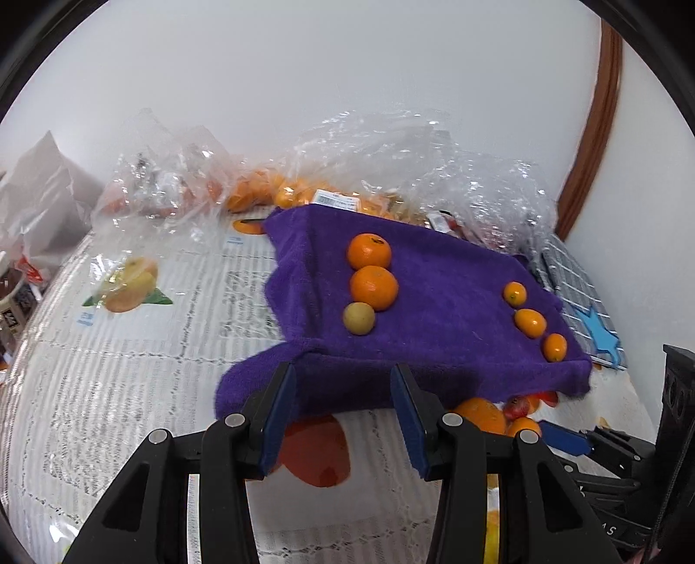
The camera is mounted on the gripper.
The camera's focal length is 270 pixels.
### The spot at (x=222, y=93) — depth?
about 0.279 m

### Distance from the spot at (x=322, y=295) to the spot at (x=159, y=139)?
about 0.266 m

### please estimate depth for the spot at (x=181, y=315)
about 0.174 m

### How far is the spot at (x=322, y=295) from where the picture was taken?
about 0.223 m

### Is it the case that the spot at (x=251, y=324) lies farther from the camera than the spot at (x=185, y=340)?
yes

